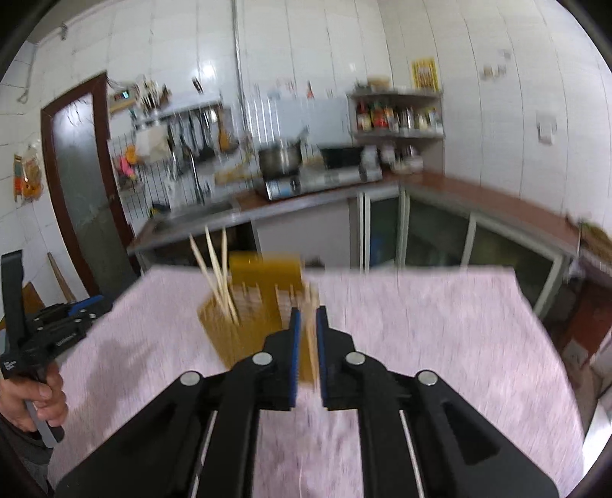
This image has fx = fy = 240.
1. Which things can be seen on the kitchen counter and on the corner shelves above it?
There is a metal pot on a stove on the counter, and jars and bowls on the corner shelves.
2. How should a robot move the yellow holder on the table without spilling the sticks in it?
Keep it upright and move it slowly.
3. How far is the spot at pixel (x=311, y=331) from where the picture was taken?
about 10.4 inches
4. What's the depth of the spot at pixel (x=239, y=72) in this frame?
about 45.7 inches
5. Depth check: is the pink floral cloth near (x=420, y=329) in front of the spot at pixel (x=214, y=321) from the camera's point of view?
nope
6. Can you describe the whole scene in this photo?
This is a kitchen with white tiled walls, a long counter along the back and utensils hanging from a rack. In front is a table with a pale pink patterned covering and a yellow holder with light-coloured sticks in it. A black gripper shows at the bottom, and a hand at the left holds another dark device.
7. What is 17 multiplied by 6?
17 multiplied by 6 is 102.
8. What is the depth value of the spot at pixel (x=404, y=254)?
about 59.6 inches
